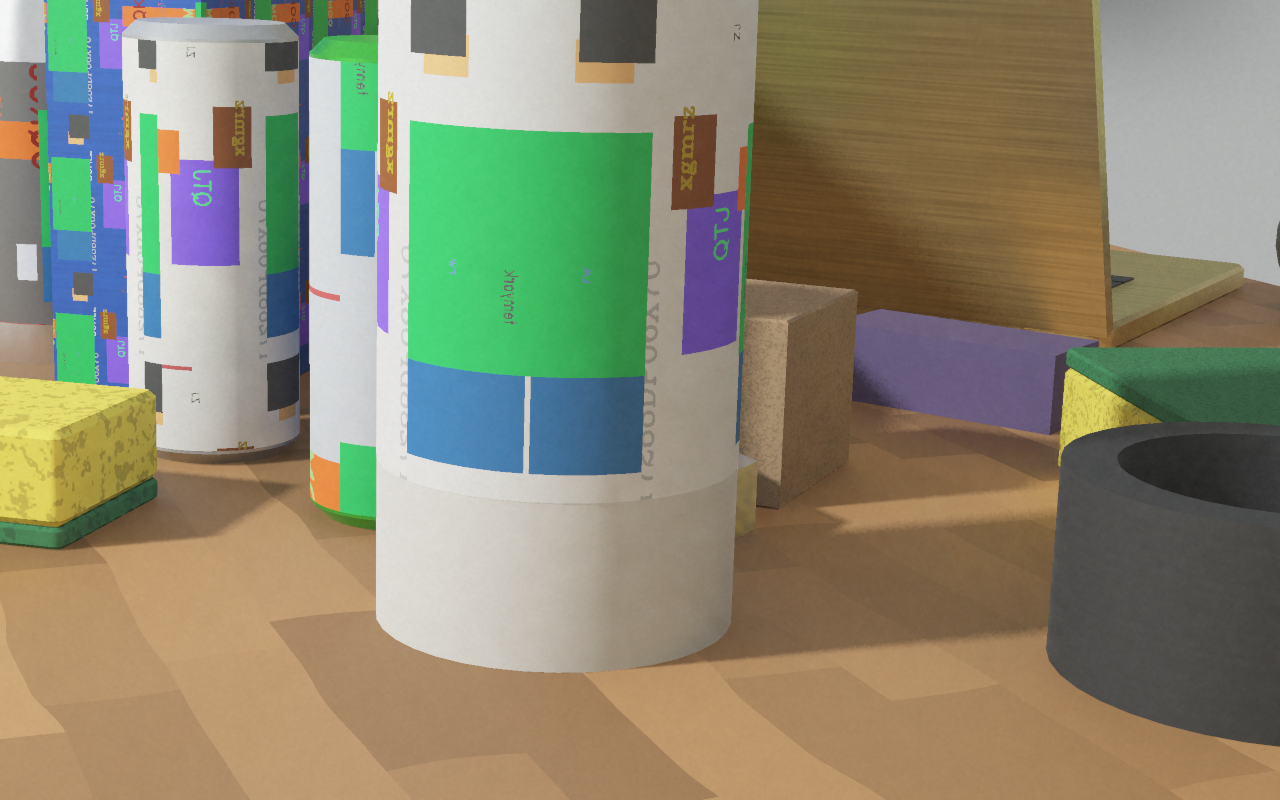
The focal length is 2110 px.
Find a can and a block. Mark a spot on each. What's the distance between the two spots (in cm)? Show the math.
Can: pixel (213, 233), depth ≈ 63.3 cm
Block: pixel (962, 369), depth ≈ 74.2 cm
Difference in the image plane ≈ 24.5 cm
Depth difference = 74.2 - 63.3 = 10.9 cm
Straight-line distance = √(difference in the image plane² + depth difference²) = √(24.5² + 10.9²) = 26.8 cm
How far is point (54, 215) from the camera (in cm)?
70.0
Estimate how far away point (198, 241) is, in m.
0.633
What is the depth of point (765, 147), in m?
0.903
